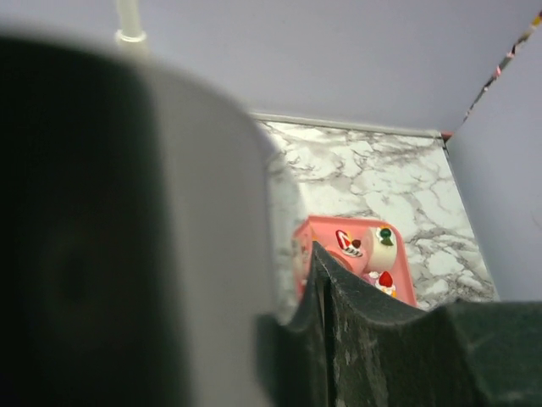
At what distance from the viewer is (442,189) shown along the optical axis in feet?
1.928

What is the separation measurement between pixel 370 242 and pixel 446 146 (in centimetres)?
39.4

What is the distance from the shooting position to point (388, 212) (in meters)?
0.544

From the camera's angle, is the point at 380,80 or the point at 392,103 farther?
the point at 392,103

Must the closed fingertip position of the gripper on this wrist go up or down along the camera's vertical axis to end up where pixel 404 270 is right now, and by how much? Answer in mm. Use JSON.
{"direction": "down", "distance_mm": 74}

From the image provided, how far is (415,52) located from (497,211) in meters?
0.296

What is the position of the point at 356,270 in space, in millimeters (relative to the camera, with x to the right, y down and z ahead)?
(108, 85, 434)

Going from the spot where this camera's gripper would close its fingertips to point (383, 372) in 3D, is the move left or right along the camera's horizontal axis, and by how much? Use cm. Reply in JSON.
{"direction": "right", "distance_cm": 2.3}

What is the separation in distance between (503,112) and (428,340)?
65.9 centimetres

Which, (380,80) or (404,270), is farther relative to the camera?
(380,80)

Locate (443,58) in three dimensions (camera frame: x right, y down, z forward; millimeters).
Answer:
(286, -248, 554)

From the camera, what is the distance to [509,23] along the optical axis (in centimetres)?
50.7

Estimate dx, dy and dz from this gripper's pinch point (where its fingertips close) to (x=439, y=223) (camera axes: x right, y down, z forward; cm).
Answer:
(27.9, 0.9, 39.6)

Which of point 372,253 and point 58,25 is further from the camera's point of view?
point 58,25

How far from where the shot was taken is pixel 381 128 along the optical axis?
0.658 m

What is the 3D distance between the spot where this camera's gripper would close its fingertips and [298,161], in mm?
445

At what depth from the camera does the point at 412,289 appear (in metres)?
0.460

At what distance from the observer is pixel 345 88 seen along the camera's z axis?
1.977 feet

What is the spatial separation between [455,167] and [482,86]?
0.156 metres

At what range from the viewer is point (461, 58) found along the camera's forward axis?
0.552 m

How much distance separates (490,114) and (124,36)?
1.971 ft

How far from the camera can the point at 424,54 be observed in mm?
547

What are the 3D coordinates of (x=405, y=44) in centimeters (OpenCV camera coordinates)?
(21.3, -26.2, 53.3)

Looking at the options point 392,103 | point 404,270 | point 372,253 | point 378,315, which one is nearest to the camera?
point 378,315

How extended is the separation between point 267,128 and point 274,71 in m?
0.100

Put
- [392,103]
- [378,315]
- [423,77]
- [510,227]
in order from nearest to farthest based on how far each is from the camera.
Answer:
[378,315], [510,227], [423,77], [392,103]

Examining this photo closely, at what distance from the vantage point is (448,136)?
694 millimetres
